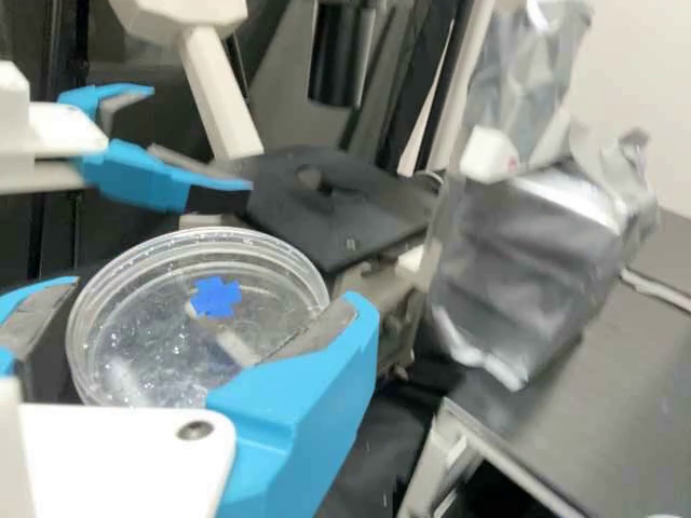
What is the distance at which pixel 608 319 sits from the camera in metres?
0.370

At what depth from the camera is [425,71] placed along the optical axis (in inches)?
43.63

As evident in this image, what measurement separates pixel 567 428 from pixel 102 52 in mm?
984

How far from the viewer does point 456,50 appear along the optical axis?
1052mm

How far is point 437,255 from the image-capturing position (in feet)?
1.102

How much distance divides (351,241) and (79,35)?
734mm

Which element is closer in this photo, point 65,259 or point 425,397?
point 425,397

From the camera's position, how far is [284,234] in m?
0.353

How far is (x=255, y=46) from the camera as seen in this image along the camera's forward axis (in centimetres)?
107.5

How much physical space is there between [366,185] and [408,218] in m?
0.067

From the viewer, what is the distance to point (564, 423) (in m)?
0.277

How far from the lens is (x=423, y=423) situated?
1.507ft

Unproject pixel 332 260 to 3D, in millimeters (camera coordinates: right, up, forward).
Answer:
(-13, -2, 337)

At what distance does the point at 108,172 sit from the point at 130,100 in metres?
0.115

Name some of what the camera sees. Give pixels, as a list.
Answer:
- clear round petri dish (140, 350)

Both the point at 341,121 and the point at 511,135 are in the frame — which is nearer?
the point at 511,135

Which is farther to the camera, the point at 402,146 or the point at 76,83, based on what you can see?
the point at 402,146

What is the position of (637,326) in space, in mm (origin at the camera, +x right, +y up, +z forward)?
(223, -53, 369)
